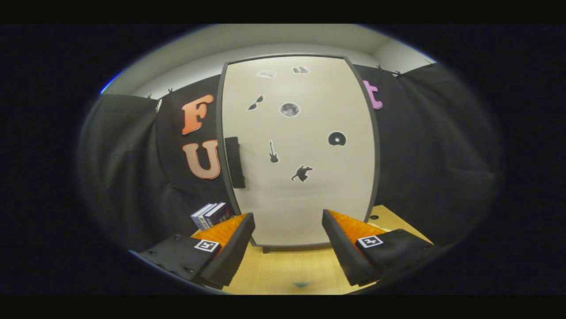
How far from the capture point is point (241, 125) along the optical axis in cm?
28.8

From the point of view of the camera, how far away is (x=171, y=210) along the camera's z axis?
788mm

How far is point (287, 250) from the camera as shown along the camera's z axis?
52.7 centimetres

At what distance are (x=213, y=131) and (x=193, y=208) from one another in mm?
656

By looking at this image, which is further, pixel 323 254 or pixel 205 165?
pixel 205 165

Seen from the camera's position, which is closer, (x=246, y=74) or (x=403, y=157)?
(x=246, y=74)

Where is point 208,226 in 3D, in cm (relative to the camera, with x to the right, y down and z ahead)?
(-32.8, 29.2, 49.4)

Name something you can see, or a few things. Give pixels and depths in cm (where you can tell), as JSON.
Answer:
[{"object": "guitar", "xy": [272, 153]}, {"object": "dark handle", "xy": [235, 162]}, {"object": "wooden table", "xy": [283, 270], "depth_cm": 41.0}, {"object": "cabinet", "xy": [298, 150]}, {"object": "moon disc", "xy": [289, 109]}, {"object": "black cat", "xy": [302, 173]}]

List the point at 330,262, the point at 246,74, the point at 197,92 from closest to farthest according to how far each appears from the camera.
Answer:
the point at 246,74, the point at 330,262, the point at 197,92

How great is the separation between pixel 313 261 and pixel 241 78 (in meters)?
0.718

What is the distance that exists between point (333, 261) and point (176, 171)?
1.123 metres

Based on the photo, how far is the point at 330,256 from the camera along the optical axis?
45.5 centimetres

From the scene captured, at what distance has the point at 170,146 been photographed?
0.799 m

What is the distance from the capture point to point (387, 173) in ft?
2.580

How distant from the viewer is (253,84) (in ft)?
0.892

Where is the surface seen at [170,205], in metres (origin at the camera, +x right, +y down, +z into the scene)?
(-0.880, 0.346, 0.789)

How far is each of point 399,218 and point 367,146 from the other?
69.0 centimetres

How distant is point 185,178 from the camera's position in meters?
0.837
